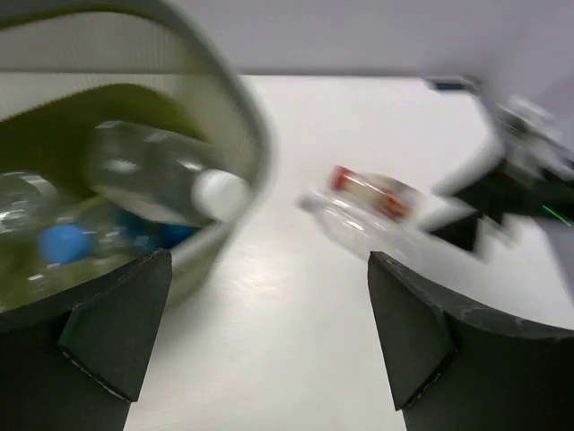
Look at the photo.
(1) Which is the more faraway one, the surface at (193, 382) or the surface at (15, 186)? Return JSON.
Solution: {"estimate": "surface at (193, 382)"}
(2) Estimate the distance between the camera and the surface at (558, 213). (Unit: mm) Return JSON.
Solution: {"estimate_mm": 331}
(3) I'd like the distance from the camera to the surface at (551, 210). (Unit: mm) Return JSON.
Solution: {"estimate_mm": 333}
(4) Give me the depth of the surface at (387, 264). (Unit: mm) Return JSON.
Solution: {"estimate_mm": 124}
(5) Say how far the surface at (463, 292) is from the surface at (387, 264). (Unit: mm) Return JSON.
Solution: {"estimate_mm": 578}
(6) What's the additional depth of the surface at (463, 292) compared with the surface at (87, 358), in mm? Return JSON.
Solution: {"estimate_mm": 527}
